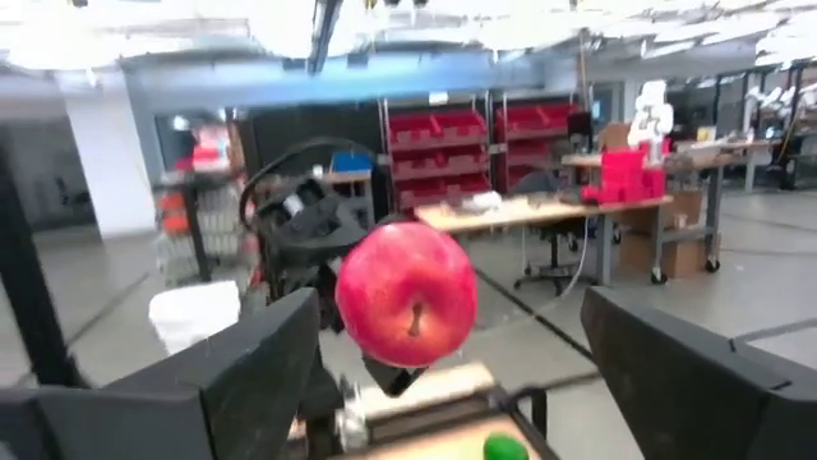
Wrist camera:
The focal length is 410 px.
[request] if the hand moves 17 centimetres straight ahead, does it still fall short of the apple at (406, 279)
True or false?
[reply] False
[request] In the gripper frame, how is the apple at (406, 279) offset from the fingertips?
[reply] Left: 12 millimetres, down: 40 millimetres, forward: 92 millimetres
